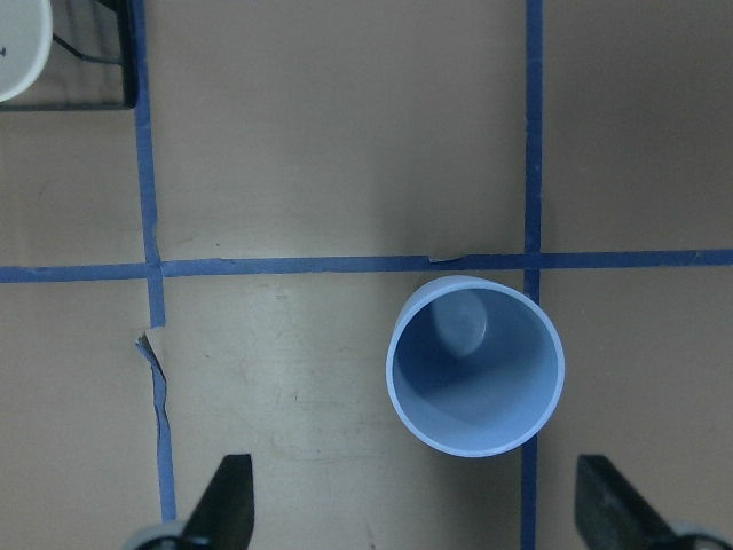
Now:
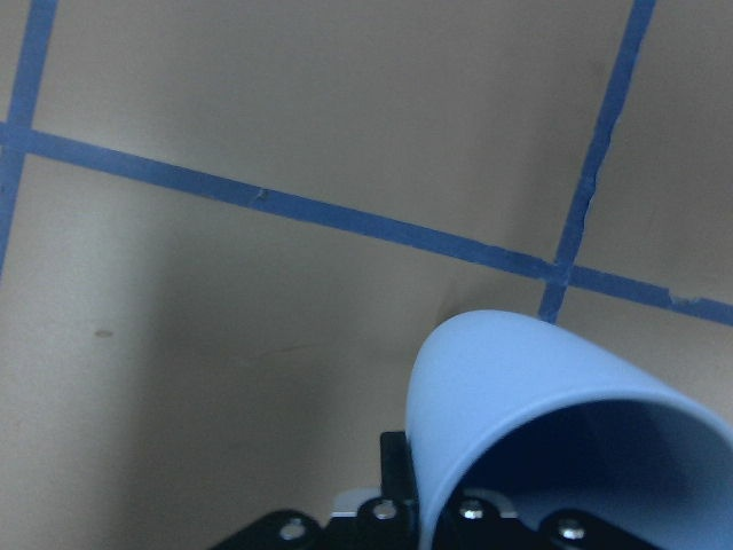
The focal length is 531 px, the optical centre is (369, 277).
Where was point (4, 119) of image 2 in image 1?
[523, 252]
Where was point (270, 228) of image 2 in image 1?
[706, 275]
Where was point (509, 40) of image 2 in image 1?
out of view
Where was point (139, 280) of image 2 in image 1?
[625, 332]
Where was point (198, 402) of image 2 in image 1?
[678, 405]
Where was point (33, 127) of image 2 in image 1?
[542, 252]
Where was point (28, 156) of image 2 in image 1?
[541, 271]
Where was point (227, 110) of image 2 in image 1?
[663, 206]
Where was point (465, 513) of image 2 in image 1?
on the gripper
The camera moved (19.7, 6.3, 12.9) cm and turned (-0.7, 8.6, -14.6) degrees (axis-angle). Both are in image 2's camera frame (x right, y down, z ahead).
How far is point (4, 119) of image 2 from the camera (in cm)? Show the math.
In image 1: (523, 252)
Lens distortion: small
Corrected for the turn = (523, 252) rotated by (0.7, -8.6, 14.6) degrees = (443, 275)
Parallax in x = 443 - 4 = 439 px
Pixels from centre = 443 - 369 = 74 px
Depth = (focal length * move right - pixels from centre * move ahead) / parallax = (531 * 19.7 - 74 * 12.9) / 439 = (10460.7 - 954.6) / 439 = 9506.1 / 439 = 21.7 cm
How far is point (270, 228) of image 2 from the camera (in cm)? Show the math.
In image 1: (706, 275)
Lens distortion: small
Corrected for the turn = (706, 275) rotated by (0.7, -8.6, 14.6) degrees = (595, 338)
Parallax in x = 595 - 270 = 325 px
Pixels from centre = 595 - 369 = 226 px
Depth = (focal length * move right - pixels from centre * move ahead) / parallax = (531 * 19.7 - 226 * 12.9) / 325 = (10460.7 - 2915.4) / 325 = 7545.3 / 325 = 23.2 cm
